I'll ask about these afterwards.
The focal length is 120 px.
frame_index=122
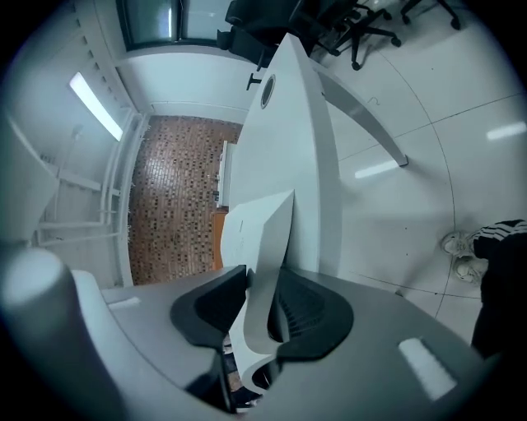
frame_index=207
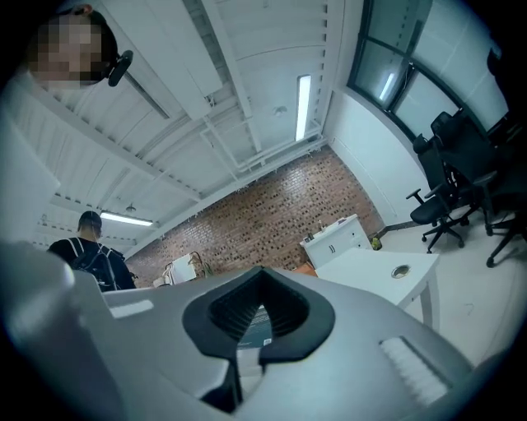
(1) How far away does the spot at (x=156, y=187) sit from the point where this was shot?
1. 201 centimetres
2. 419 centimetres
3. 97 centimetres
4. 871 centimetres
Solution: 1
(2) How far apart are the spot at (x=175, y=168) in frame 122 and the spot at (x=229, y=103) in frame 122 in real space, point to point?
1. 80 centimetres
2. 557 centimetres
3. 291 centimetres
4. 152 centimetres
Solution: 4
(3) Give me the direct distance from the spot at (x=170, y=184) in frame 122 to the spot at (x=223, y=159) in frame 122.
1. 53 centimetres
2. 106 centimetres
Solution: 2
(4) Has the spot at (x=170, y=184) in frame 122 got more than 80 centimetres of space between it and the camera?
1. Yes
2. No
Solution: 1
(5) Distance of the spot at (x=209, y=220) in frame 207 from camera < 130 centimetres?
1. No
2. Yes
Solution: 1
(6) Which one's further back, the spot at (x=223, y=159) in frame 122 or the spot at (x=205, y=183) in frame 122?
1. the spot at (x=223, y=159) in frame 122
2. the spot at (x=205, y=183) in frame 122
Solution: 2
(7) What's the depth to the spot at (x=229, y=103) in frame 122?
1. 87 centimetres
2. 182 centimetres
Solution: 2
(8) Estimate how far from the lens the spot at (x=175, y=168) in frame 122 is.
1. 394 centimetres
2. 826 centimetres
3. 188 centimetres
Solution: 3
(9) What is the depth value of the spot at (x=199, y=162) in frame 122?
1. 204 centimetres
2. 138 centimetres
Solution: 1
